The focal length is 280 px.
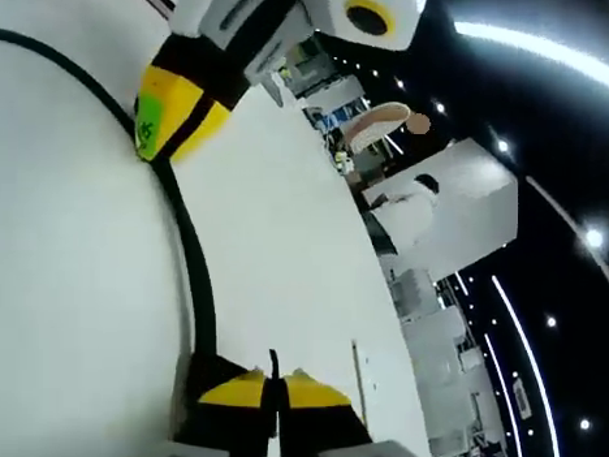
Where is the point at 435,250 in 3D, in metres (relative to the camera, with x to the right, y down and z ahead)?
(1.443, 0.225, 2.766)

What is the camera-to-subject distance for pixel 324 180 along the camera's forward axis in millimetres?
710

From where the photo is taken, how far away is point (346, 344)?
277mm

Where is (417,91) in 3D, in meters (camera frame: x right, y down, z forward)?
(1.900, -2.238, 3.843)

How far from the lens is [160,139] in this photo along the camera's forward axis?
11.8 cm

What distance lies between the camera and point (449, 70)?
2789 millimetres

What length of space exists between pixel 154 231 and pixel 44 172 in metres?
0.06

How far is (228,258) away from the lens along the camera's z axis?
15.8 centimetres

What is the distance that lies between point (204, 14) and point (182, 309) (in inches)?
5.11

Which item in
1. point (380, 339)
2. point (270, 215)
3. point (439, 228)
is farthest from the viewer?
point (439, 228)

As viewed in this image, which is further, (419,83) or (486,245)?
(419,83)

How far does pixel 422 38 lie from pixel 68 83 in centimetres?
413.7

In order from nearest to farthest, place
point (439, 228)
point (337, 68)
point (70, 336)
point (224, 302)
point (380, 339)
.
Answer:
point (70, 336) < point (224, 302) < point (380, 339) < point (439, 228) < point (337, 68)

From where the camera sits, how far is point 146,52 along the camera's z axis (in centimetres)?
17.5

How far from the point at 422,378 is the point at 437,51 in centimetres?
370.0

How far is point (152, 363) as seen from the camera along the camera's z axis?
7.8 cm

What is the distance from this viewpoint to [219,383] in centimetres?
9.6

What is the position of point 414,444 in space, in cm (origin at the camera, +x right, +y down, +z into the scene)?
(22.9, 40.7, 37.5)

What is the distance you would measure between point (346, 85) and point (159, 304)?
20.262 feet

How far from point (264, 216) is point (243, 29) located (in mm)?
158

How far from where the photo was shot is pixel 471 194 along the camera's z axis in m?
2.57

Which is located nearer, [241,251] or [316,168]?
[241,251]

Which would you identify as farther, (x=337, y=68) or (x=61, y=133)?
(x=337, y=68)
